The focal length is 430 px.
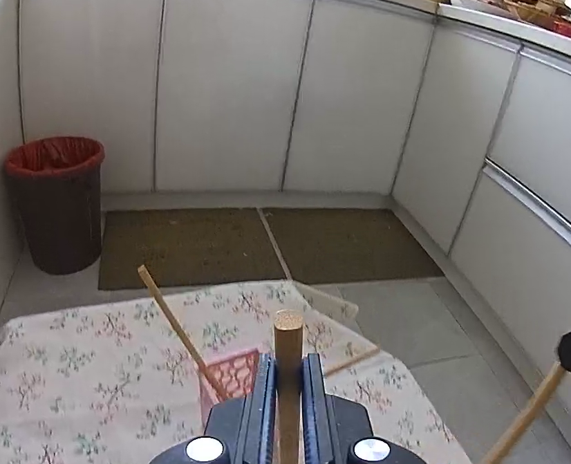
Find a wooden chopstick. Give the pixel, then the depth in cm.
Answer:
(289, 337), 11.4 cm

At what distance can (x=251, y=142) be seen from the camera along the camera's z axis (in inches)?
49.69

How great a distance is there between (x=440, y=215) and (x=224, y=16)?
841 mm

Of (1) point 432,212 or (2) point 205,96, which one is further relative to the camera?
(1) point 432,212

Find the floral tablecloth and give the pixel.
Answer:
(71, 399)

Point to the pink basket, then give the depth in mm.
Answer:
(233,371), 431 mm

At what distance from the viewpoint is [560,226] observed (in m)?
0.790

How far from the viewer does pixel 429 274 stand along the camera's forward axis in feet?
4.136

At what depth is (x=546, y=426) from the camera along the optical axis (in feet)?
2.596

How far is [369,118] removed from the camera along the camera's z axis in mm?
1312

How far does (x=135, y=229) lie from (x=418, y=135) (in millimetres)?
935

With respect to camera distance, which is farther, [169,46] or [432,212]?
[432,212]

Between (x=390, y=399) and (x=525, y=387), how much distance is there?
61.8cm

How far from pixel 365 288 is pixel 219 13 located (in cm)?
84.8

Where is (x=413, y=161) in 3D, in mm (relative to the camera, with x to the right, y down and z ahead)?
(420, -237, 1357)

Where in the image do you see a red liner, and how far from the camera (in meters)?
(58, 155), 1.031 meters

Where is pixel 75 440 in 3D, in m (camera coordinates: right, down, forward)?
(-0.240, 0.232, 0.398)

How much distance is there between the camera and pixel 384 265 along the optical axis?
4.149 ft

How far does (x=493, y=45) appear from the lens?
0.950m

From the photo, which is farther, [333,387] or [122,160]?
[122,160]

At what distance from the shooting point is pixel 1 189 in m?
0.900
